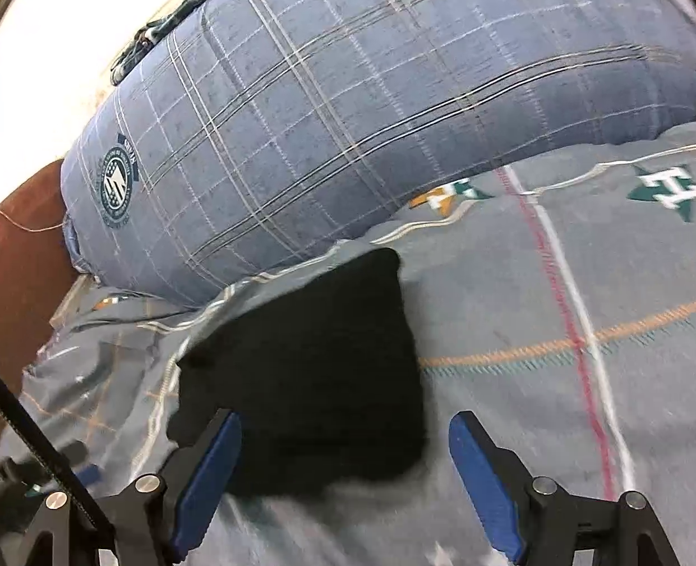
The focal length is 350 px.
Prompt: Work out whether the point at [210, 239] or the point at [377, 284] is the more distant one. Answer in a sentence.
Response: The point at [210, 239] sits farther back.

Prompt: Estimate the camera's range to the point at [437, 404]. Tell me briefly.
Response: Estimated at 0.193 m.

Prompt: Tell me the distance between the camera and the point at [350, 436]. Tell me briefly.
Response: Close to 0.182 m.

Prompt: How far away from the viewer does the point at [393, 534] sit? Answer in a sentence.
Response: It's roughly 0.150 m from the lens.

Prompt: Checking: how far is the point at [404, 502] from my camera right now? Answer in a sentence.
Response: It's roughly 0.160 m from the lens.

